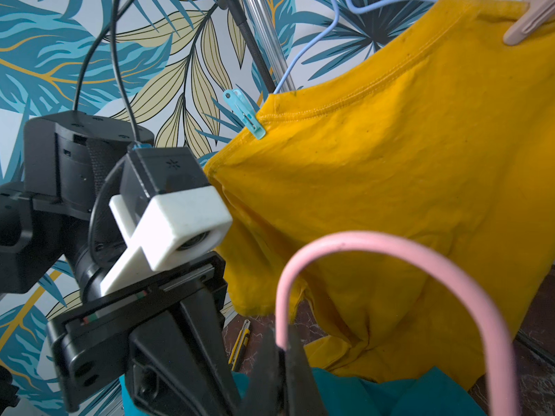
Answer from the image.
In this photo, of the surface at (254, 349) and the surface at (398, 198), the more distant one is the surface at (254, 349).
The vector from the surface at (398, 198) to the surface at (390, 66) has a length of 130 mm.
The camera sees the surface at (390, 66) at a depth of 196 mm.
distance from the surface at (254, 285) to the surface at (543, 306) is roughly 510 mm
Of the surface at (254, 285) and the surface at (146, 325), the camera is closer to the surface at (146, 325).
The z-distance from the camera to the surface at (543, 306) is 410 mm.
